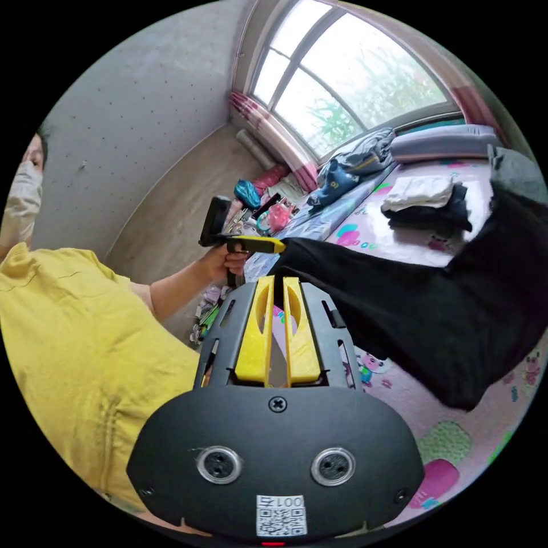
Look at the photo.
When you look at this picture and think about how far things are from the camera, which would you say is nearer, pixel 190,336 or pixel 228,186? pixel 228,186
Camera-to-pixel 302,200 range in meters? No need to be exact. 2.2
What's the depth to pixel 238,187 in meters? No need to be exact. 2.3
